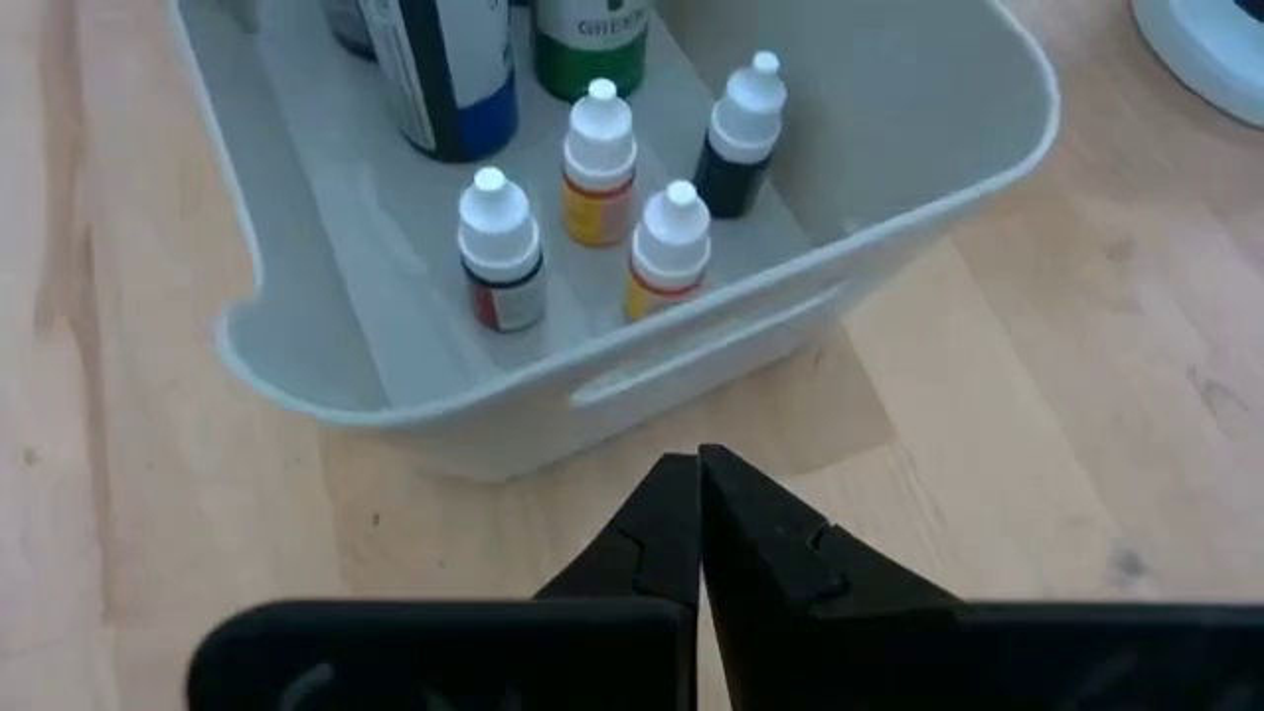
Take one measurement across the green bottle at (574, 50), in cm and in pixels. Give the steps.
Real size ~ 3.2 cm
Endpoints: (534, 50), (644, 50)
Apparent size = 644 - 534 = 110 px
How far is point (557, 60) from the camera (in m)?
0.182
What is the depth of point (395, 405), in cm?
15.7
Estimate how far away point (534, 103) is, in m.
0.196
